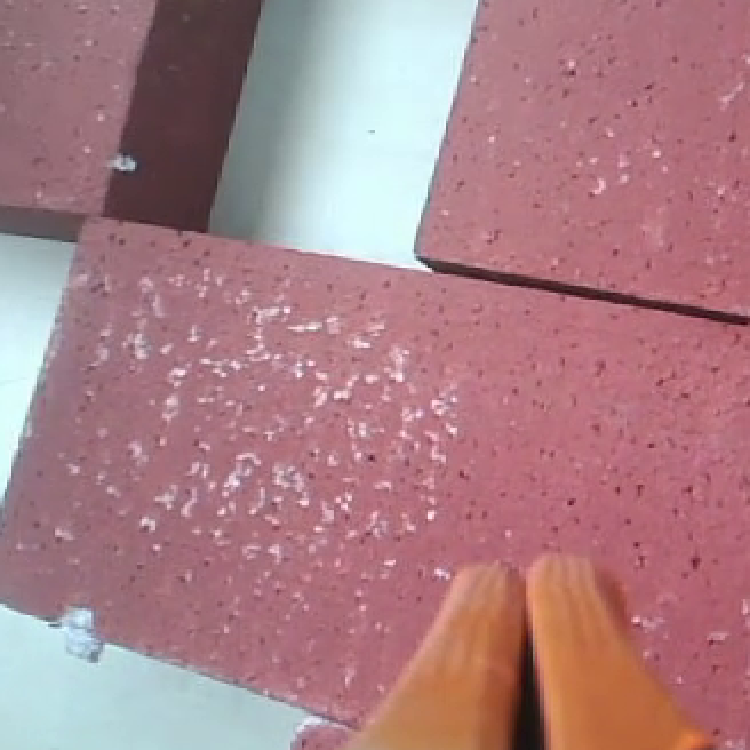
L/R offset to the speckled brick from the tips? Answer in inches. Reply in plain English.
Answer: Approximately 1.5 inches left.
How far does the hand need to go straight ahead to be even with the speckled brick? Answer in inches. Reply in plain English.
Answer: About 6.9 inches along the axis.
